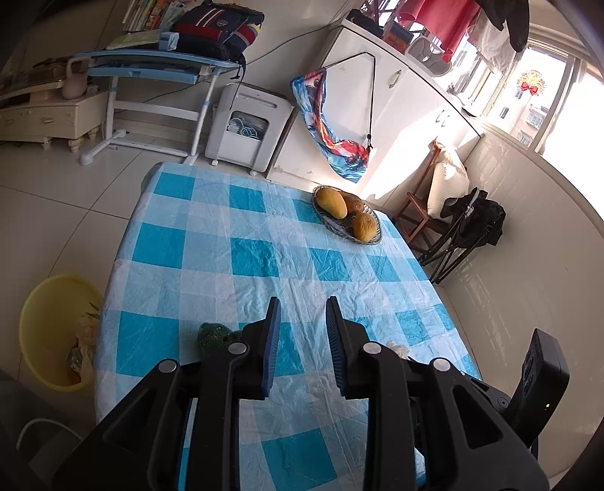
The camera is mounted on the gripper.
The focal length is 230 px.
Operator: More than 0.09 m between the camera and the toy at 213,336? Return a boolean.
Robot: true
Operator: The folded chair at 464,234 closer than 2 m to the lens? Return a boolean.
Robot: true
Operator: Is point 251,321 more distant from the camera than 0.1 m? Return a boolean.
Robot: true
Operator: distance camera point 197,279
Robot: roughly 0.214 m
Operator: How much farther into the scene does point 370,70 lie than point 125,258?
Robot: roughly 0.681 m
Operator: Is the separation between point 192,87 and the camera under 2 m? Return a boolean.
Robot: true
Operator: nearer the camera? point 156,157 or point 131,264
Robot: point 131,264
